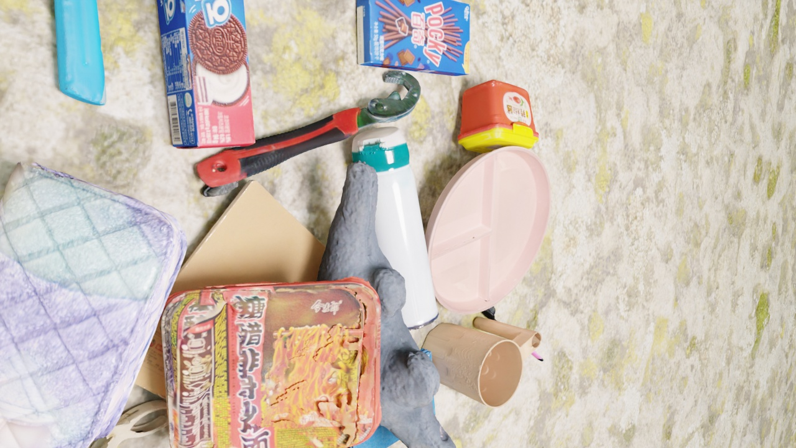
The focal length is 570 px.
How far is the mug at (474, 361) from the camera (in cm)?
73.1
